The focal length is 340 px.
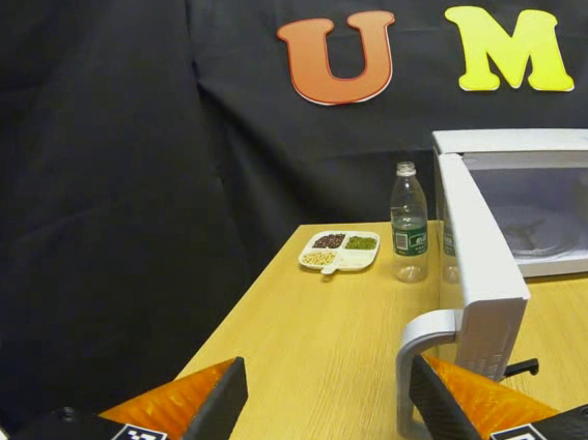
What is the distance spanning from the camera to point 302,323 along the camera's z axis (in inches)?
17.89

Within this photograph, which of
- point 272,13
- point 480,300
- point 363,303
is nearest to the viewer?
point 480,300

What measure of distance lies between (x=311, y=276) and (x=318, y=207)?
33.1 centimetres

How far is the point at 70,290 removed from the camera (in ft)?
1.912

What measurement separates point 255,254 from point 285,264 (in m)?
0.329

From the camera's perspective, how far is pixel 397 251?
510 millimetres

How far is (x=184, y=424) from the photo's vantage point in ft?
0.284

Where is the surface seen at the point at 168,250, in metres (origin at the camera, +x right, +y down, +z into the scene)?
(-0.311, 0.082, 0.776)

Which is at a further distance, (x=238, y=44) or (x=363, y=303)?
(x=238, y=44)

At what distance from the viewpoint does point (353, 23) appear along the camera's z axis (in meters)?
0.693

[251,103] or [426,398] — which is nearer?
[426,398]

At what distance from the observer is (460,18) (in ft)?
2.039

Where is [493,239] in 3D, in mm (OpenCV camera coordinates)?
(106, 12, 155)

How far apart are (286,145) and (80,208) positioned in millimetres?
527

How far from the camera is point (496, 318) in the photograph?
0.371 feet

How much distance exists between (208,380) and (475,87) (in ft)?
2.838

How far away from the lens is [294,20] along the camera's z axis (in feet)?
2.360

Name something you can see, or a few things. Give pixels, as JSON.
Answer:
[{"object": "door handle", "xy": [406, 384]}]
